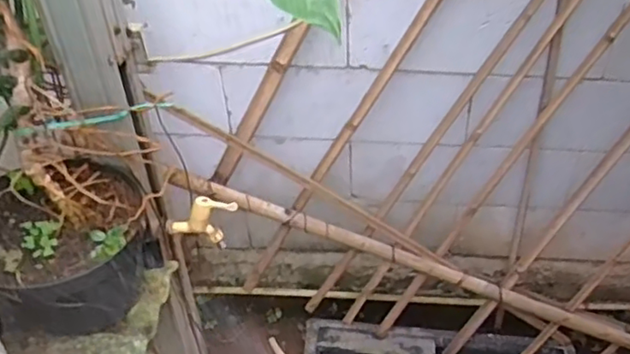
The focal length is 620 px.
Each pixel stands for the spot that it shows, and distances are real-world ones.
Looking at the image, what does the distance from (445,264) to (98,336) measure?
854 mm

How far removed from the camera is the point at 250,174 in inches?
69.11

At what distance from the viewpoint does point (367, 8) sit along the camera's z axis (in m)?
1.462

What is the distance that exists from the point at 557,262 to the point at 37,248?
1.410 metres

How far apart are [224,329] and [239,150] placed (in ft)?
2.647

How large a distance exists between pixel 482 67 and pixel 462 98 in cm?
9.3

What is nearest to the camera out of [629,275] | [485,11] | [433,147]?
[485,11]

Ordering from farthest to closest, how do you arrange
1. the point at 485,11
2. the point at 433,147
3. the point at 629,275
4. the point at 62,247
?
the point at 629,275
the point at 433,147
the point at 485,11
the point at 62,247

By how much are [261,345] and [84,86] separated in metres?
1.245

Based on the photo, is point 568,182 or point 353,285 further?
point 353,285

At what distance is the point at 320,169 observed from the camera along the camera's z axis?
5.173 feet

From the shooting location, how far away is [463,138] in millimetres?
1562

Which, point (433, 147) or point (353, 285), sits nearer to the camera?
point (433, 147)

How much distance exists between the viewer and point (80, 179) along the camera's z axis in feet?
3.646

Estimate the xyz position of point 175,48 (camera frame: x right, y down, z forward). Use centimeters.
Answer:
(-32.2, -30.0, 160.6)

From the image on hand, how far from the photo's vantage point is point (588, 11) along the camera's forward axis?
1.370 m

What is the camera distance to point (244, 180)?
5.802 ft

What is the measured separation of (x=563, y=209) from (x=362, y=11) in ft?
2.413

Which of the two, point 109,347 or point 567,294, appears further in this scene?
point 567,294

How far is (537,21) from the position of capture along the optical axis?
53.71 inches

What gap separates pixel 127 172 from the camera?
3.584 ft

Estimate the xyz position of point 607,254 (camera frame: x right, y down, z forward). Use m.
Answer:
(0.869, 0.226, 1.739)

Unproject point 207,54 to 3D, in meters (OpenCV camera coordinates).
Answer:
(-0.244, -0.283, 1.577)
